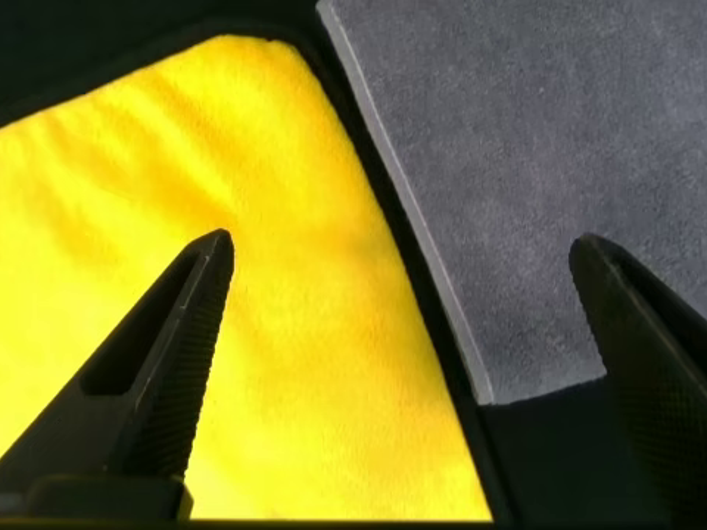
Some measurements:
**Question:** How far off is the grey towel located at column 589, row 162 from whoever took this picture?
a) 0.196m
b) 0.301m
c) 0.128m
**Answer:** a

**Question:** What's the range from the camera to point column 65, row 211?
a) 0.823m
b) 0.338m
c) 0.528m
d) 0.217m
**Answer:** d

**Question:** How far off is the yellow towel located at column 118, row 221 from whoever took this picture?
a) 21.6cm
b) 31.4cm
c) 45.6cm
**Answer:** a

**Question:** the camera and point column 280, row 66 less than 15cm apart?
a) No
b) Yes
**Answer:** a

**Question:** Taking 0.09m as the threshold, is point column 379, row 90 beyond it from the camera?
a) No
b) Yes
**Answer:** b

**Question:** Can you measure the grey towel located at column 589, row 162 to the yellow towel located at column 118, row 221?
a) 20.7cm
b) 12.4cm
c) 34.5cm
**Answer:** a

